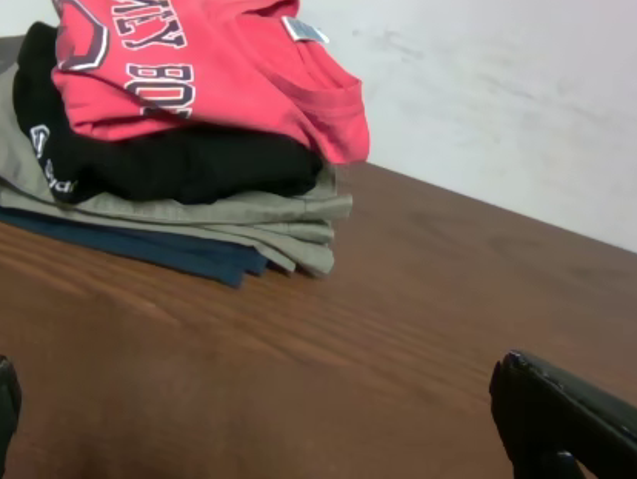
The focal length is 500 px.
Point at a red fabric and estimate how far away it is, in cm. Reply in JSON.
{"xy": [173, 56], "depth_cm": 34.3}
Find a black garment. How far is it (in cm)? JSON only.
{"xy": [197, 164], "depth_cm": 34.0}
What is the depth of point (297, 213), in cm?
37.6
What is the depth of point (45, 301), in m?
0.301
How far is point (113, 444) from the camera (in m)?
0.242
